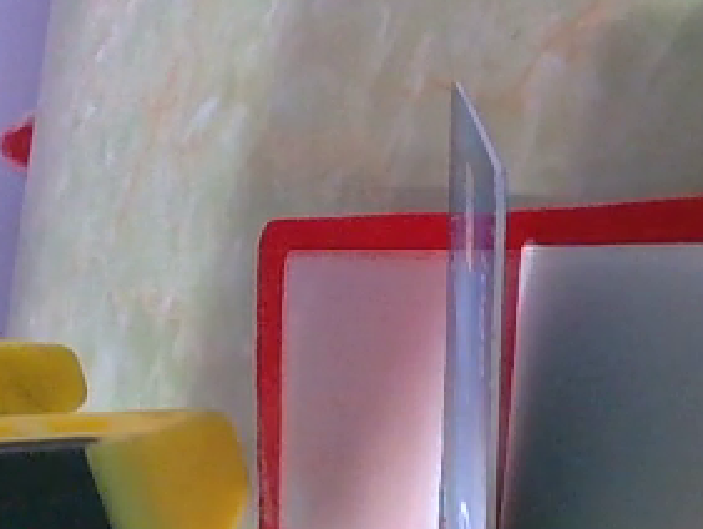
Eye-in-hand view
Q: What is the depth value of the spot at [402, 500] in millimeters?
A: Roughly 165 mm from the viewpoint.
Q: Tell me how far into the scene the spot at [676, 427] sits, measured from the camera. [millimeters]
A: Looks like 109 mm.
Q: What's the depth to the spot at [425, 88] in millimeters?
A: Around 181 mm.
